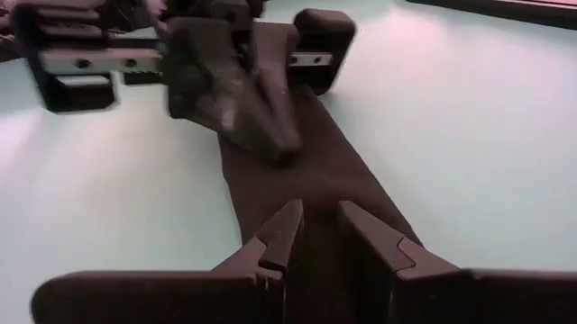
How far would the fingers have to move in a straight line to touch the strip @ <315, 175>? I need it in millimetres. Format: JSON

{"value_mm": 35}

